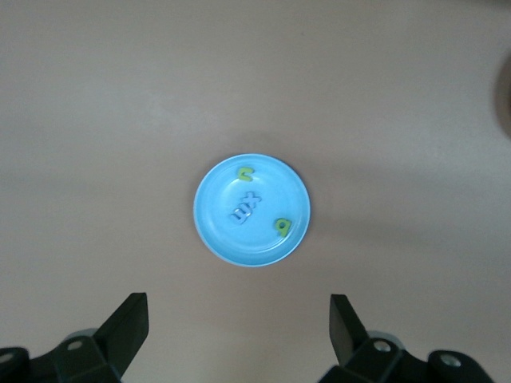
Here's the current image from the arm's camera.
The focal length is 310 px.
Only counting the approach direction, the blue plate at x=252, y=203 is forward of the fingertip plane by 0.38m.
